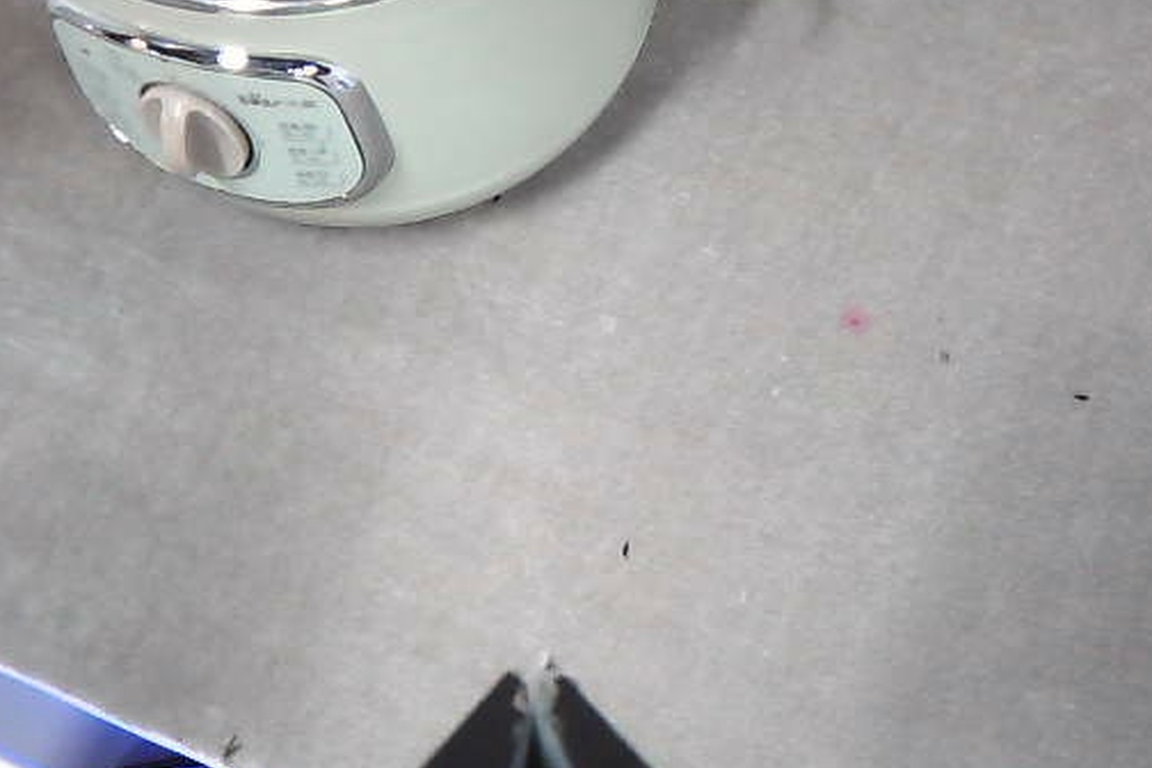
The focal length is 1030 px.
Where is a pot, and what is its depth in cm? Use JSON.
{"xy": [478, 88], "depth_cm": 36.1}
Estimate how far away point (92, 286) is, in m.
0.438
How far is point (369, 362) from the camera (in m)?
0.422
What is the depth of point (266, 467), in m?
0.411
